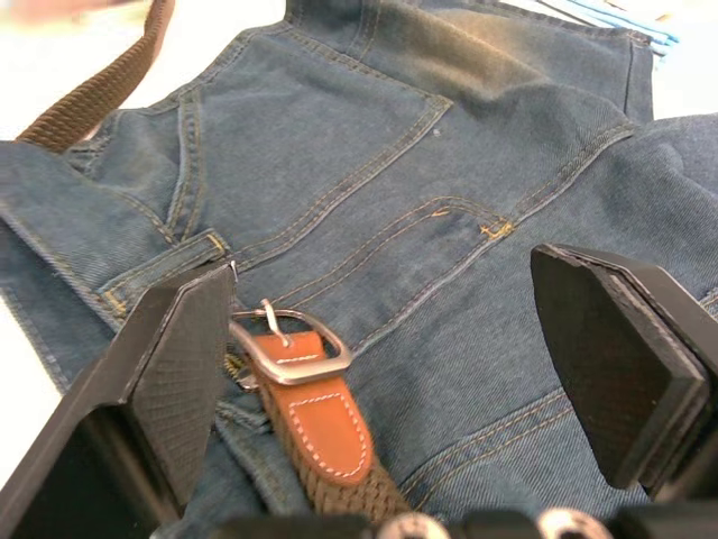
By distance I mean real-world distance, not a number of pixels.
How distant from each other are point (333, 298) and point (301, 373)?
56 millimetres

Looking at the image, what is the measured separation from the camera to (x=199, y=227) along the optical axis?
212 millimetres

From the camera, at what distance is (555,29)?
1.127 ft

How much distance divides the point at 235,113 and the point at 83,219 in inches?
4.75

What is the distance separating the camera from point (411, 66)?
0.306 m

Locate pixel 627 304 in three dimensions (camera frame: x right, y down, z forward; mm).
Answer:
(42, 6, 67)

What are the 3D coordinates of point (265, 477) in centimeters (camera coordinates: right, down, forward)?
(-2.8, 6.7, 13.6)

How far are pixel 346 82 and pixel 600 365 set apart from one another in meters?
0.279

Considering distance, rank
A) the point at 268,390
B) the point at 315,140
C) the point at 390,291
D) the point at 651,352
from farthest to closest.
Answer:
the point at 315,140, the point at 390,291, the point at 268,390, the point at 651,352

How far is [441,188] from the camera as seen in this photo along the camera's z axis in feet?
0.809

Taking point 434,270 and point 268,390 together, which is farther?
point 434,270

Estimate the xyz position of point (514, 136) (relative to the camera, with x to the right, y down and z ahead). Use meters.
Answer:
(0.098, -0.078, 0.266)

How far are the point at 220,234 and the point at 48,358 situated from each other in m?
0.086

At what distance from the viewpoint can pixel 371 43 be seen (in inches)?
12.52

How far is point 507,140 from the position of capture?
10.50 inches

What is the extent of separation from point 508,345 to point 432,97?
0.179m

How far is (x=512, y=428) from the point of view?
6.55 inches

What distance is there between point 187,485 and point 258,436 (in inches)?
3.07

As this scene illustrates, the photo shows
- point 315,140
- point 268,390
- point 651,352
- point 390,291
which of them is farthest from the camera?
point 315,140

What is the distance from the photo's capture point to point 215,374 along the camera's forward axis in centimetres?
8.8

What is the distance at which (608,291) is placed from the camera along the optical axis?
70mm

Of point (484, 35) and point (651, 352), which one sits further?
point (484, 35)

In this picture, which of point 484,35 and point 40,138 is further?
point 484,35
